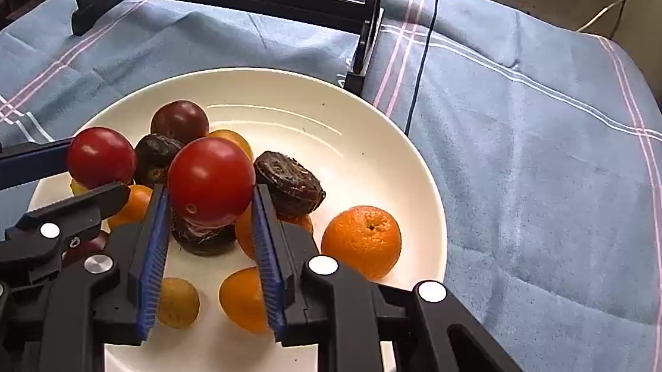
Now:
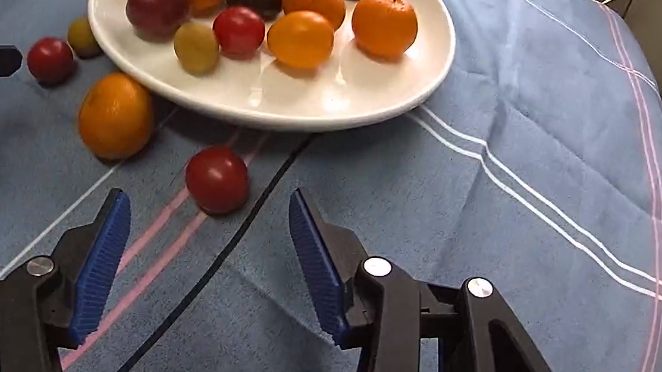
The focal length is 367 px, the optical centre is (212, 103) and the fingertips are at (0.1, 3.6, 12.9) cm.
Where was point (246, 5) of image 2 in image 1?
[195, 246]
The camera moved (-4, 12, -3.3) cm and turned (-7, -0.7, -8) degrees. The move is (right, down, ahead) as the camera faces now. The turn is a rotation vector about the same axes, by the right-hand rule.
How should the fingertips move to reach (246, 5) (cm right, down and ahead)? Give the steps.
In image 1: (195, 246)
Lens distortion: small
With the camera's turn undone = (195, 246) rotated by (7, 0.7, 8) degrees = (184, 193)
Disparity in y = 193 - 5 = 188 px
Pixels from centre = 193 - 103 = 90 px
Depth = (focal length * move down - pixels from centre * move ahead) / disparity = (367 * 12 - 90 * (-3.3)) / 188 = (4404 - (-297)) / 188 = 4701 / 188 = 25.0 cm
Right of the camera = (x - centre x) * depth / focal length = (246 - 212) * 25.0 / 367 = 2.3 cm
Down from the camera = (y - centre y) * depth / focal length = (5 - 103) * 25.0 / 367 = -6.7 cm
From the fingertips = (right, down, depth) - fingertips = (2.3, -6.7, 25.0) - (0.1, 3.6, 12.9) = (2.2, -10.3, 12.1) cm
Is that point where the fingertips would close? no
